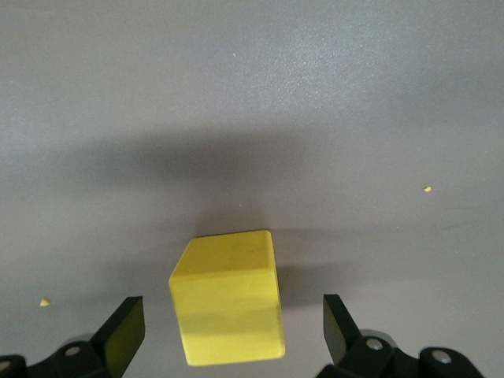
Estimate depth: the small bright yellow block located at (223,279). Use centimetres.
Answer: It's roughly 14.1 centimetres from the lens.
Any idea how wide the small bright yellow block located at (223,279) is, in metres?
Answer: Something like 0.050 metres.
